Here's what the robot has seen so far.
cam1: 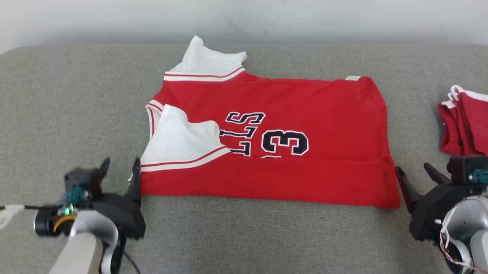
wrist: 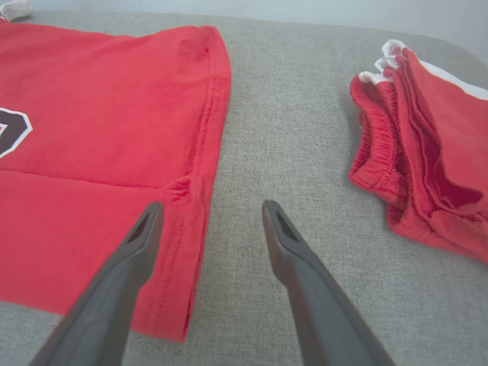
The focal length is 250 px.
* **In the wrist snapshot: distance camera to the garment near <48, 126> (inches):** 6.9
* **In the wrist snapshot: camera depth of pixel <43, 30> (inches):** 9.0
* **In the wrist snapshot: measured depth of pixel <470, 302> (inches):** 6.0
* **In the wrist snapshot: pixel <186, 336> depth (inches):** 4.9
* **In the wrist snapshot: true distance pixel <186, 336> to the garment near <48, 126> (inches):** 7.0
